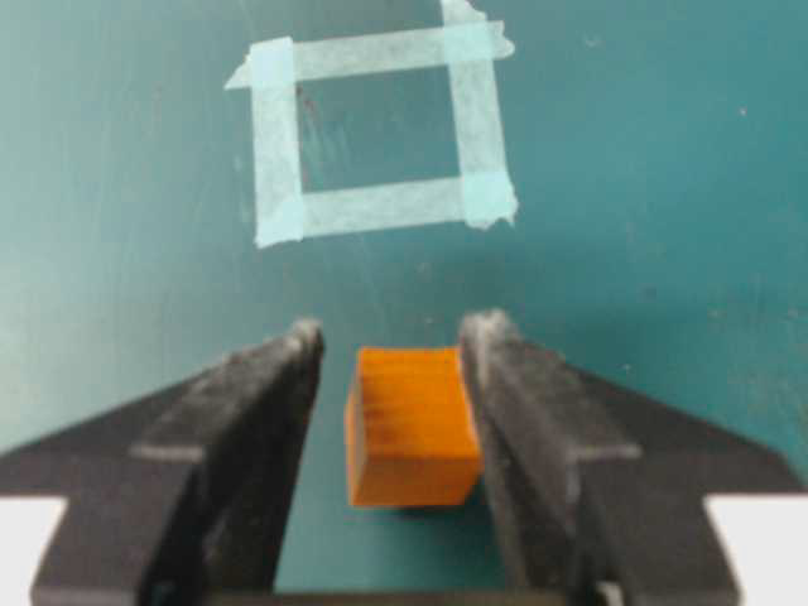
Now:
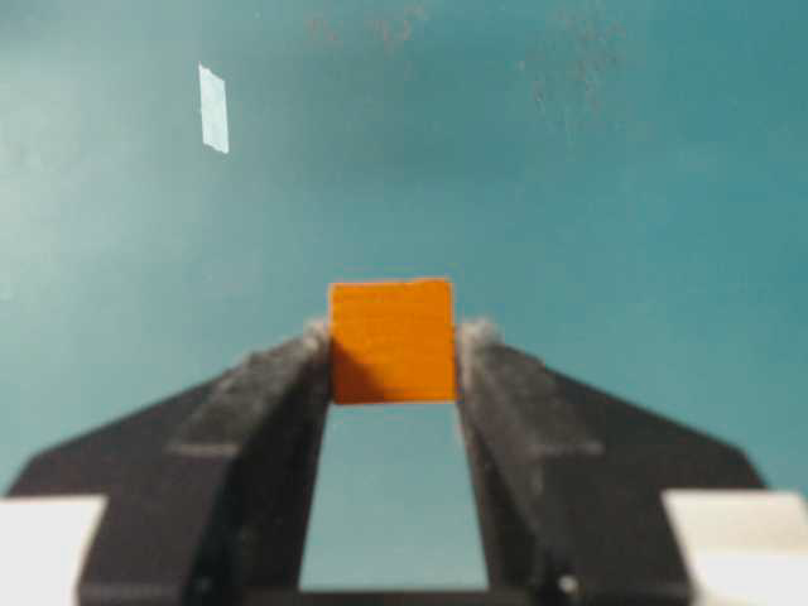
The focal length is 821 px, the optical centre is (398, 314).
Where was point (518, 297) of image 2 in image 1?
out of view
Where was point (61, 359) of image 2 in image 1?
out of view
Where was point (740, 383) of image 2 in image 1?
out of view
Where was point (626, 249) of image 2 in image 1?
out of view
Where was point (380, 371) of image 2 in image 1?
moved
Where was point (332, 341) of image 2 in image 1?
moved
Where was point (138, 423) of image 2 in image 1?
on the gripper
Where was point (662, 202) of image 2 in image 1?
out of view
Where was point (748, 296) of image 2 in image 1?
out of view
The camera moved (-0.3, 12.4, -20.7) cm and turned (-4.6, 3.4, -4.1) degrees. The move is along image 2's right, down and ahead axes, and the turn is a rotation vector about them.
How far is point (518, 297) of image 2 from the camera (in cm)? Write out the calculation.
In image 1: out of view, so can't triangulate
Depth ≈ 36.7 cm
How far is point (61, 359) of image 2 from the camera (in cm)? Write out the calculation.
In image 1: out of view, so can't triangulate
Depth ≈ 36.4 cm
